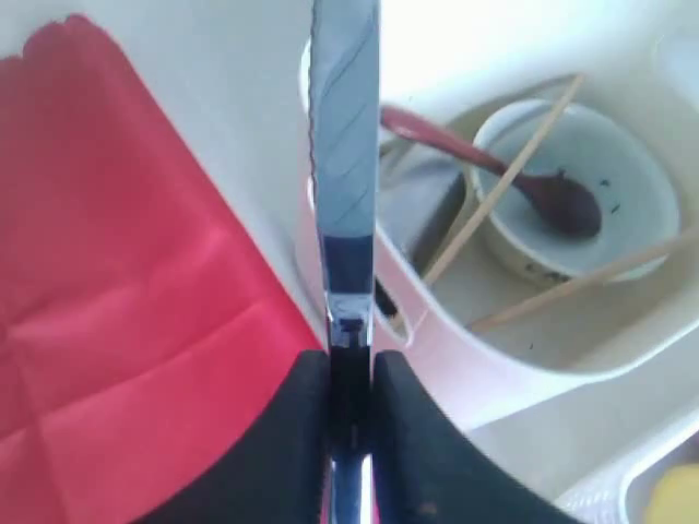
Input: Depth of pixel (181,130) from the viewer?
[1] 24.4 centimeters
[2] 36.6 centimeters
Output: 2
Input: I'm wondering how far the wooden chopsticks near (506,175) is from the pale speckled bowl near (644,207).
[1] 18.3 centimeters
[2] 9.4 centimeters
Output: 2
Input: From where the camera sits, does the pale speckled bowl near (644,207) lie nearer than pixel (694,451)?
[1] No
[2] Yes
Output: 1
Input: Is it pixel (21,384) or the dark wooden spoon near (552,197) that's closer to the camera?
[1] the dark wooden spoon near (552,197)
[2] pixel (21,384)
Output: 2
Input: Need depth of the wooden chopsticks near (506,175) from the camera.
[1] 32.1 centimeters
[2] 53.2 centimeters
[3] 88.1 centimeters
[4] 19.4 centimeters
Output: 1
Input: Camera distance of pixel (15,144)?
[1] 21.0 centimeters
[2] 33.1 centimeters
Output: 2
